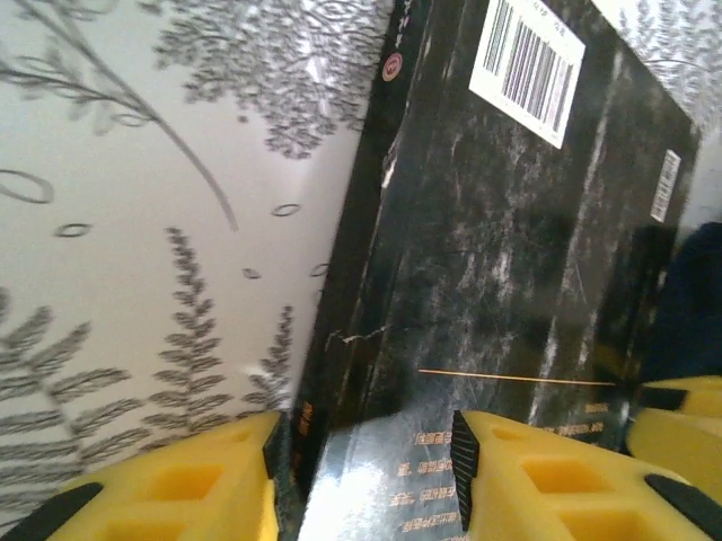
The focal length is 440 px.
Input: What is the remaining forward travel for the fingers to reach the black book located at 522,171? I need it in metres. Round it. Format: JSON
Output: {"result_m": 0.04}
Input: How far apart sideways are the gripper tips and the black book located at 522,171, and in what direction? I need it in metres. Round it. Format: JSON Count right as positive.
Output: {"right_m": 0.04}
